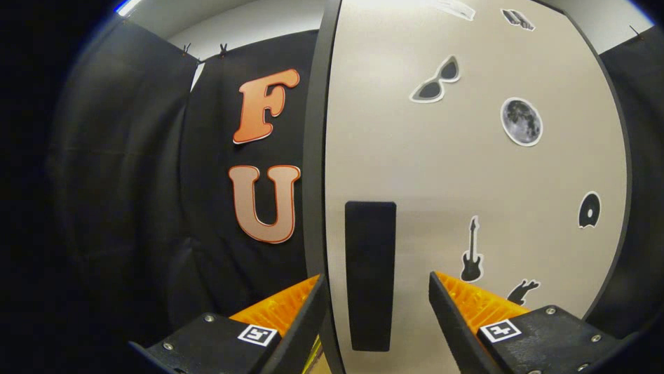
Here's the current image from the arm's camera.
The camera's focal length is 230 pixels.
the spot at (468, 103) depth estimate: 14.3 cm
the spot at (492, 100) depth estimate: 13.7 cm
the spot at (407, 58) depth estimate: 15.3 cm
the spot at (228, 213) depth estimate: 79.4 cm
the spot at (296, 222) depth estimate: 71.7 cm
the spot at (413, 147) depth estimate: 15.4 cm
